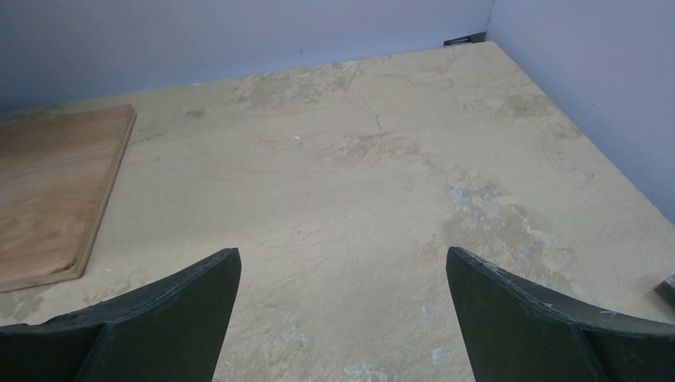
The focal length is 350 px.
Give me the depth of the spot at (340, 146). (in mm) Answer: 361
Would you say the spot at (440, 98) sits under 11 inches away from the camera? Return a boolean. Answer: False
